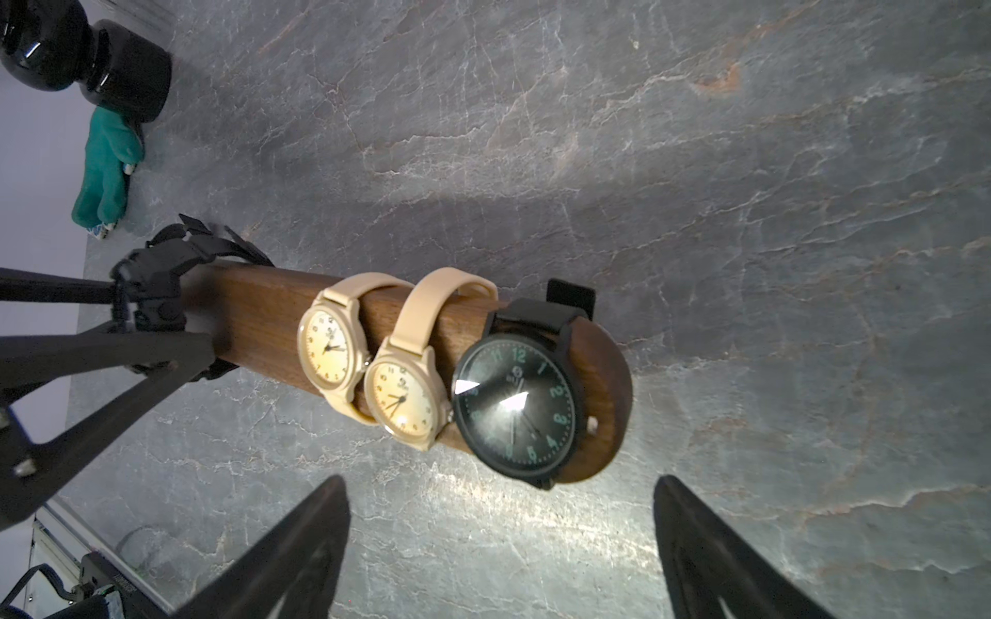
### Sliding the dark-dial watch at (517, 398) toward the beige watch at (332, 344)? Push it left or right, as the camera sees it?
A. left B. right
A. left

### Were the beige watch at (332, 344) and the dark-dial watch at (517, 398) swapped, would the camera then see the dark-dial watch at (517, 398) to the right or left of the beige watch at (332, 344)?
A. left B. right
A. left

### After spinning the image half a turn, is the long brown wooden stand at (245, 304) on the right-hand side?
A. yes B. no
A. yes

